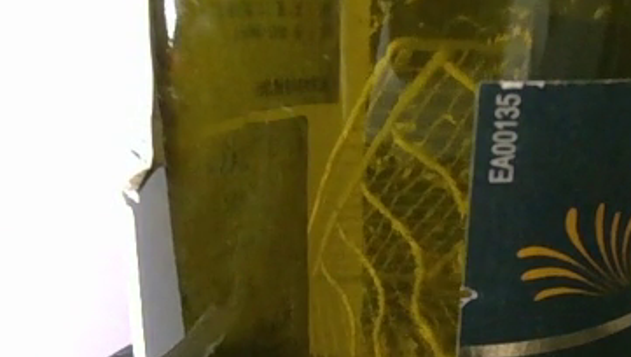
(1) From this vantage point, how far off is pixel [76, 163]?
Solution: Around 62.3 cm
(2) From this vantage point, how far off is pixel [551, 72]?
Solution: Around 6.5 cm
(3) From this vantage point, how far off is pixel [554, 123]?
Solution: Around 6.6 cm
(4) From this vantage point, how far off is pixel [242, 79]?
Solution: Around 6.9 cm
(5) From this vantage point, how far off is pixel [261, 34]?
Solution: Around 6.7 cm
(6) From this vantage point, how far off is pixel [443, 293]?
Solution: Around 6.9 cm
